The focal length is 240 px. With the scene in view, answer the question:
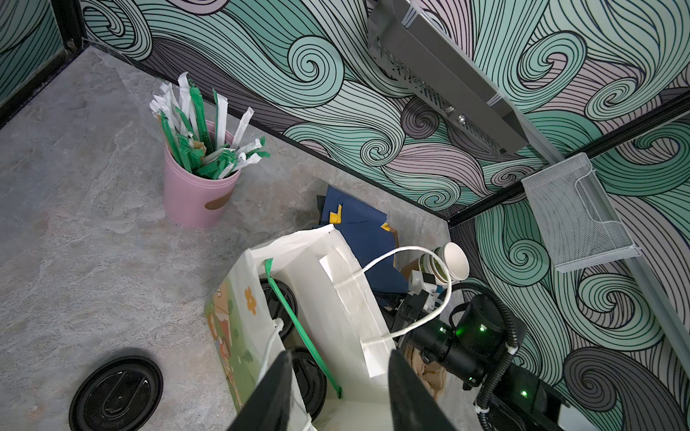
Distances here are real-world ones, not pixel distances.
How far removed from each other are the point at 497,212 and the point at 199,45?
1007mm

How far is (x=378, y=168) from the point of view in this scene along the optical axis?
813 mm

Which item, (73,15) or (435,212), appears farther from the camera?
(435,212)

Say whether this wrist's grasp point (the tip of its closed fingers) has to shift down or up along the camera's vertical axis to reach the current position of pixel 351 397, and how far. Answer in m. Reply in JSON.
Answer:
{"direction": "down", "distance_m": 0.175}

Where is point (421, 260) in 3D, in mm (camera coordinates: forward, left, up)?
(629, -211, -95)

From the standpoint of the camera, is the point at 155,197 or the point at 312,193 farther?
the point at 312,193

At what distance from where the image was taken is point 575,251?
23.81 inches

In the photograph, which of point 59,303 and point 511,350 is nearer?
point 511,350

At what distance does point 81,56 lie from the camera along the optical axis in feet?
1.532

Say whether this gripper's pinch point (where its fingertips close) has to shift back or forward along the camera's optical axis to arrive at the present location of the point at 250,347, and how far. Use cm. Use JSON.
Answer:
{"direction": "forward", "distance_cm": 15.9}

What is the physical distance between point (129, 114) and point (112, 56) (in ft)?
0.460

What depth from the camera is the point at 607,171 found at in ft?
2.180

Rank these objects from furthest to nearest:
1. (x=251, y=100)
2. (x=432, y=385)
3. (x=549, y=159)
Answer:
(x=549, y=159), (x=251, y=100), (x=432, y=385)

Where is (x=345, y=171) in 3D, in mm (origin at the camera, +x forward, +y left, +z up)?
(791, -20, 153)

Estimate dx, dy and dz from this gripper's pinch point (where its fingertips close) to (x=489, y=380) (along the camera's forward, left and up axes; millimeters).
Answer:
(218, -195, -140)

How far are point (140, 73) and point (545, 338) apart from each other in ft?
3.899

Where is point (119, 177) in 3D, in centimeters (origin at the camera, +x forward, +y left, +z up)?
(42.1, 38.5, 7.3)

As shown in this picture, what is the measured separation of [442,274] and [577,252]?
0.352m

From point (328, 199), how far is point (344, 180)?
0.632 ft

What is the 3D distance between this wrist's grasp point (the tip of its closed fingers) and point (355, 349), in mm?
236

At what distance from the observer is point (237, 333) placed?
0.280 meters

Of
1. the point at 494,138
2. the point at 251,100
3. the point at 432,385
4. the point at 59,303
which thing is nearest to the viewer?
the point at 59,303

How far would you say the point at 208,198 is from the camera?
382mm

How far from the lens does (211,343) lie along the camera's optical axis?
0.398 meters

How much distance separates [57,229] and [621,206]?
117.4 cm

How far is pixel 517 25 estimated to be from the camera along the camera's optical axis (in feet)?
1.560

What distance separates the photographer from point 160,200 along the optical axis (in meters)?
0.442
